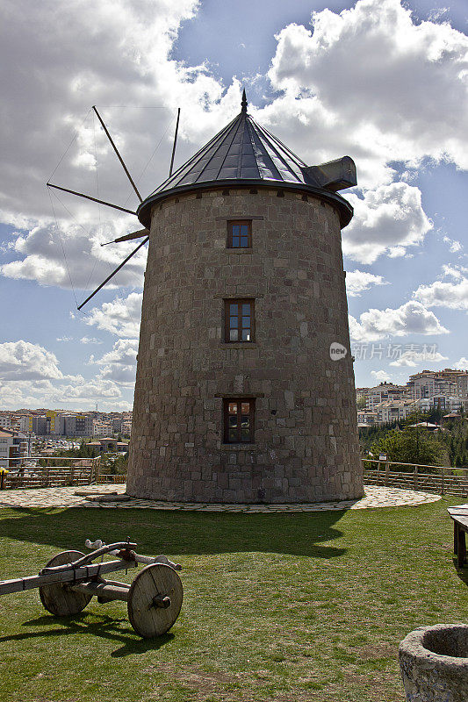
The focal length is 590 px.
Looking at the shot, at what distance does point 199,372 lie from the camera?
54.1 feet

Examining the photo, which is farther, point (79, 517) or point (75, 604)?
point (79, 517)

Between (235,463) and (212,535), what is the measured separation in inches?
188

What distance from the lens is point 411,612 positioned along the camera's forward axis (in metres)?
6.39

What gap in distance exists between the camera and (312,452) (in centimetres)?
1620

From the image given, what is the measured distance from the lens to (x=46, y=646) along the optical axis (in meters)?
5.33

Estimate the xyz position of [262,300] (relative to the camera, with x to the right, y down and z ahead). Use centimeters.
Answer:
(79, -142, 1666)

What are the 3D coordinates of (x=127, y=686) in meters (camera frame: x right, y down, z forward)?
(-0.81, 2.56, 4.53)

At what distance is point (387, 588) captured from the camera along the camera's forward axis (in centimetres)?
743

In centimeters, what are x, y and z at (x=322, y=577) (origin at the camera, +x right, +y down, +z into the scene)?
(119, 304, 795)

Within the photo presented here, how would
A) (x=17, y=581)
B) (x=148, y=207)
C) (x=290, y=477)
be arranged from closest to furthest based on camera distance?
1. (x=17, y=581)
2. (x=290, y=477)
3. (x=148, y=207)

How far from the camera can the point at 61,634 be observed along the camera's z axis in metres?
5.65

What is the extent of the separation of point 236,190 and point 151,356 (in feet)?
18.0

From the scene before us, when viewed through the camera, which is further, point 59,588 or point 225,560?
point 225,560

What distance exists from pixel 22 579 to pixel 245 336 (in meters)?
11.8

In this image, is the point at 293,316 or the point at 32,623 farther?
the point at 293,316

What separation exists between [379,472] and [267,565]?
48.1 feet

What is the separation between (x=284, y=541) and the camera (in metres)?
10.4

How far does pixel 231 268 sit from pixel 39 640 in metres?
12.5

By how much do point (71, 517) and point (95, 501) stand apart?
116 inches

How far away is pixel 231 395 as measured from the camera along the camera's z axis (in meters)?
16.1

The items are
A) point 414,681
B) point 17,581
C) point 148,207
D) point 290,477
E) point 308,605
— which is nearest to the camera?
point 414,681

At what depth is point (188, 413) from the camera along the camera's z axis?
16406mm
